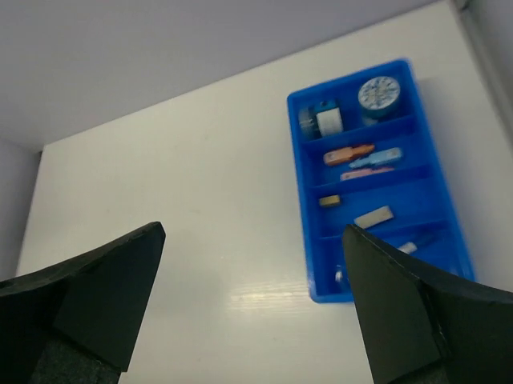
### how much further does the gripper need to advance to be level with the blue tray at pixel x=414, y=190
Roughly 23.8 cm

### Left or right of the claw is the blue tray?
Right

